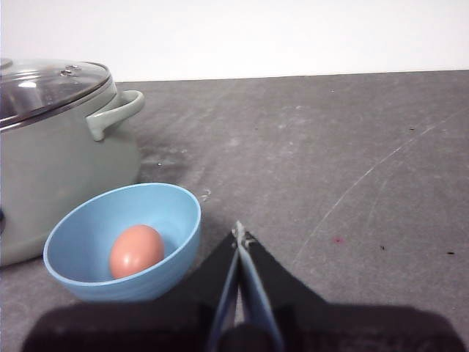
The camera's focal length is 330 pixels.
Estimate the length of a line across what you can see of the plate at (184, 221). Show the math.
Physical size: about 11.7 cm
Edges: (45, 242), (199, 242)
Size in pixels = 199 - 45 = 154 px
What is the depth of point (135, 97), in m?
0.339
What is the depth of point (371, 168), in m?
0.394
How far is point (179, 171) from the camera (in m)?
0.439
